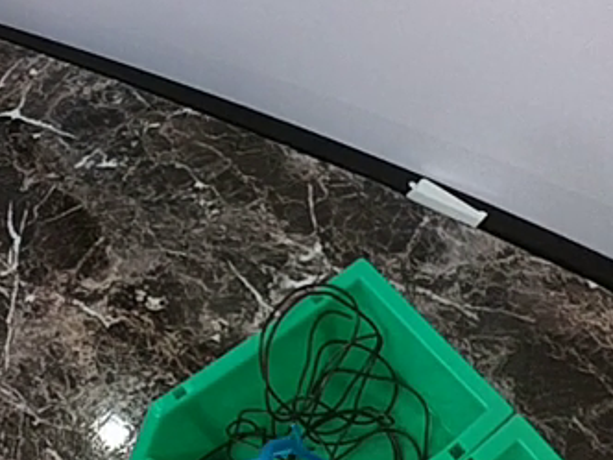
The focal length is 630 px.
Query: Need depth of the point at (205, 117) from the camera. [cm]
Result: ~55.2 cm
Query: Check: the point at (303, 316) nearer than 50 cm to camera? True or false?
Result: true
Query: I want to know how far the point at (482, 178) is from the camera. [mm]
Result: ~463 mm
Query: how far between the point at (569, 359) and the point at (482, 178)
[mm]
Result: ~151 mm
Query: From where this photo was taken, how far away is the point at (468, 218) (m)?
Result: ~0.468 m
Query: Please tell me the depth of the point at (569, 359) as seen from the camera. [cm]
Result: ~37.7 cm
